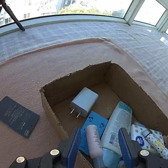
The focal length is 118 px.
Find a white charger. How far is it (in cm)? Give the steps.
Location: (84, 102)
Opposite edges: (76, 113), (90, 89)
Apparent size = √((90 - 76)² + (113 - 89)²) = 28 px
Real size ≈ 5.2 cm
Distance = focal length · real size / apparent size = 118 · 5.2 / 28 = 21.9 cm
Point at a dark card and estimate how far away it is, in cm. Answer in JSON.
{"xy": [15, 116], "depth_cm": 17.7}
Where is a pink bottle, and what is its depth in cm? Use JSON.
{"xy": [93, 140], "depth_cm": 17.4}
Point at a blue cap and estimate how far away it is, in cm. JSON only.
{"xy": [111, 159], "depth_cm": 16.5}
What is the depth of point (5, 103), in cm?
18.0
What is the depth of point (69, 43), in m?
0.340
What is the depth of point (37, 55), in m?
0.273
